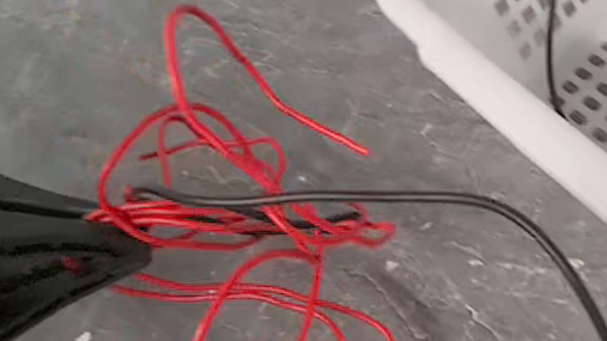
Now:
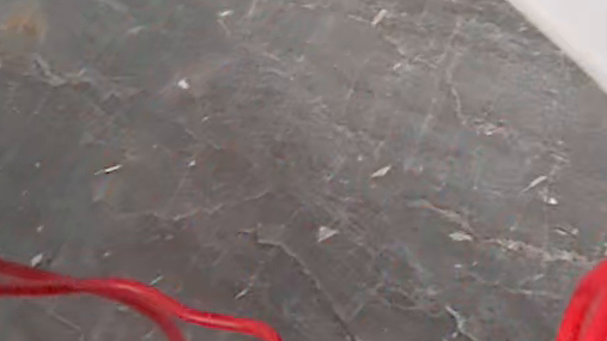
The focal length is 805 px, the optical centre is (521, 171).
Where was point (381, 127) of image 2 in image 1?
[426, 198]
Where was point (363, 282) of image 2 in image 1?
[414, 294]
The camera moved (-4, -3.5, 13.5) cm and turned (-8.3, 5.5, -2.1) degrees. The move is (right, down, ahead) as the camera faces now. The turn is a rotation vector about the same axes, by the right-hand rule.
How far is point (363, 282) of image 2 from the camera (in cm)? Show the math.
Same point in image 1: (414, 294)
Lens distortion: small, but non-square pixels can throw off triangulation
Depth by eye ~ 23.9 cm
